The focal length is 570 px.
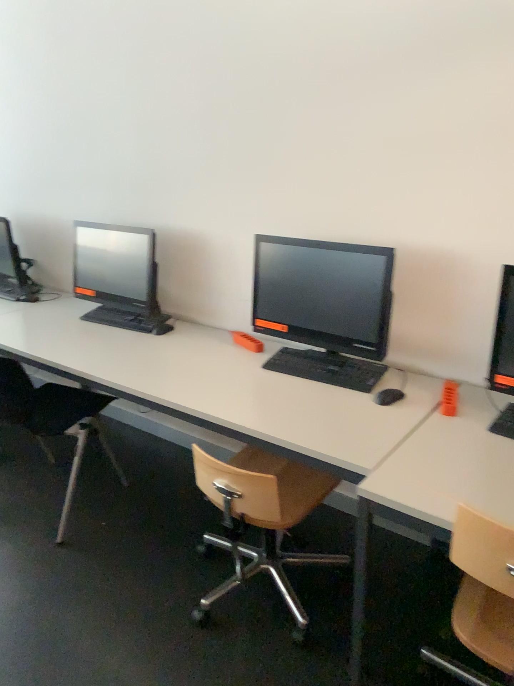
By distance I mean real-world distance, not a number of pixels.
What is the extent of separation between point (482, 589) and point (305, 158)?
1.57 metres

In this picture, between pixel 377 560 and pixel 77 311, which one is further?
pixel 77 311

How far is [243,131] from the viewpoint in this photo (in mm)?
2326

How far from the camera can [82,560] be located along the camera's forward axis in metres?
2.25

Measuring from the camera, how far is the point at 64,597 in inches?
81.3

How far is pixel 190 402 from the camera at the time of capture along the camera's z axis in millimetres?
1915

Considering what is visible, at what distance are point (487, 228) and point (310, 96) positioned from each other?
2.65 ft

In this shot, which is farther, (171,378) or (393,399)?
(171,378)

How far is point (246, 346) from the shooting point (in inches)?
94.6

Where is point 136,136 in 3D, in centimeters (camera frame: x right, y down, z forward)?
(-56, -94, 270)

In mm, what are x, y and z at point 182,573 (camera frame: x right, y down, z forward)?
(-281, 904, 2170)

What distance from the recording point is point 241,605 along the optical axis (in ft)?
6.62

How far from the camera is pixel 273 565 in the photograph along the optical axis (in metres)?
2.14

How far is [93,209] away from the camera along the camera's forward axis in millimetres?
3047

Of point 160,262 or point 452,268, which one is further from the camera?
point 160,262

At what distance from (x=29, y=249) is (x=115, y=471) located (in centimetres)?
156

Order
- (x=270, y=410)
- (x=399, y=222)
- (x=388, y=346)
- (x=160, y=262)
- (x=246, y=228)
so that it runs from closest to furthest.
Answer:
(x=270, y=410)
(x=399, y=222)
(x=388, y=346)
(x=246, y=228)
(x=160, y=262)

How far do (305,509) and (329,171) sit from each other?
1.22m

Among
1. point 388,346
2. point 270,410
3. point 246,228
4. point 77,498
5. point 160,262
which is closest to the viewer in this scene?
point 270,410

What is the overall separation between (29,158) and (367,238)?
84.2 inches

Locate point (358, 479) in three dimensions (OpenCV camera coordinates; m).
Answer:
(0.27, 0.38, 1.52)

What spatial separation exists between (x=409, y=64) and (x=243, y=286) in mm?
1103

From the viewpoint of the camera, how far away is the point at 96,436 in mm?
2865
